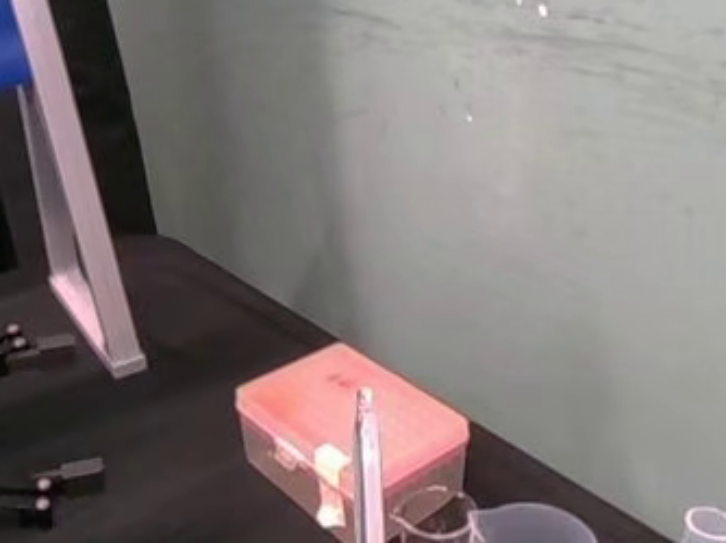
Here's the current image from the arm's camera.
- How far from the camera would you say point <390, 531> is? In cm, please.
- 46 cm
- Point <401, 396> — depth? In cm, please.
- 49 cm
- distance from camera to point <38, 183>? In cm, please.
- 66 cm
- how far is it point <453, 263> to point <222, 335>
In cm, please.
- 35 cm
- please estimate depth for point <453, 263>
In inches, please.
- 37 in
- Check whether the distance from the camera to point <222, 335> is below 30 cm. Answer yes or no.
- No
